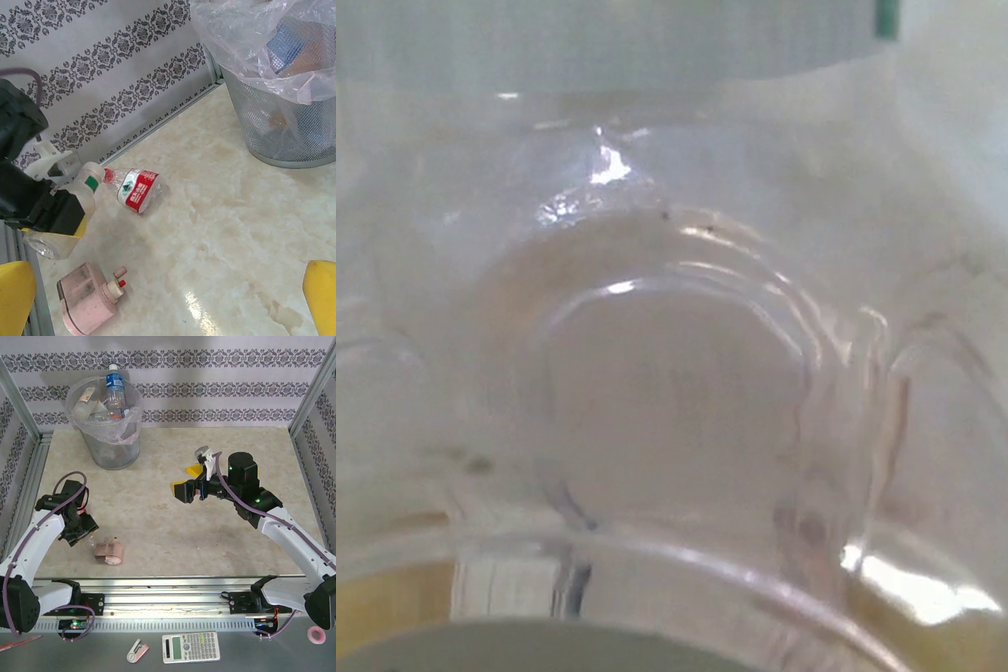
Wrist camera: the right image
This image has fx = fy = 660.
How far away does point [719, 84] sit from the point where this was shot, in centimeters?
Depth: 16.8 cm.
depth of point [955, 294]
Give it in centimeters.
Around 19.4 cm.
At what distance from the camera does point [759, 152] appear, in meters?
Its depth is about 0.175 m.
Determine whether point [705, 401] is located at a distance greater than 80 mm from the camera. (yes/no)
yes
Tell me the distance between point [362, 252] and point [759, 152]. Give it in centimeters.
I'd say 10.6 cm.
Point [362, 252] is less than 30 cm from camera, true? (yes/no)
yes
